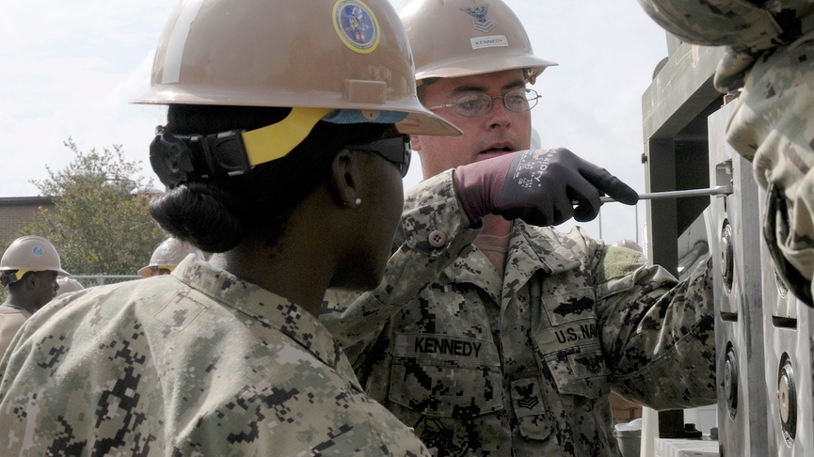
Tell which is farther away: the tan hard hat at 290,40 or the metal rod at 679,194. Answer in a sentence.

Measured from the camera, the farther of the tan hard hat at 290,40 and the metal rod at 679,194 is the metal rod.

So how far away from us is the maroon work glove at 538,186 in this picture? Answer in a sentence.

From where the picture was taken, the maroon work glove at 538,186 is about 1.86 meters away.

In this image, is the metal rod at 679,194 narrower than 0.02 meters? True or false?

true

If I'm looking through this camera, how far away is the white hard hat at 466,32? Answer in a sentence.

In this image, the depth of the white hard hat at 466,32 is roughly 2.24 meters.

